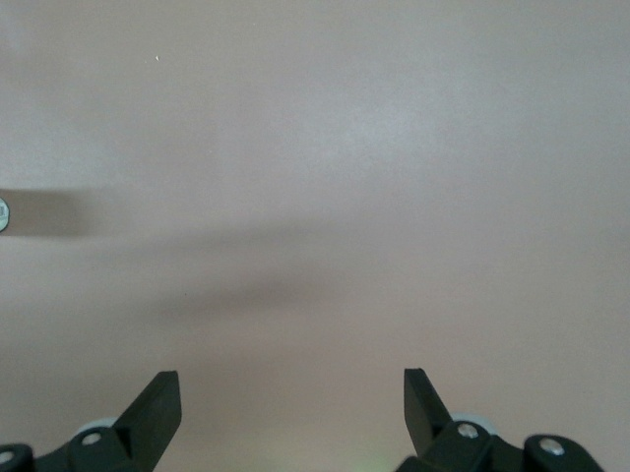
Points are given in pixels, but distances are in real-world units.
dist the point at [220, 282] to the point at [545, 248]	21.0 inches
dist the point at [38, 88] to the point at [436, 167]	24.4 inches
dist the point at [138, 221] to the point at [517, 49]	25.1 inches
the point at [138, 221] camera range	23.9 inches
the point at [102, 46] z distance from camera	22.1 inches
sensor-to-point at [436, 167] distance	23.3 inches
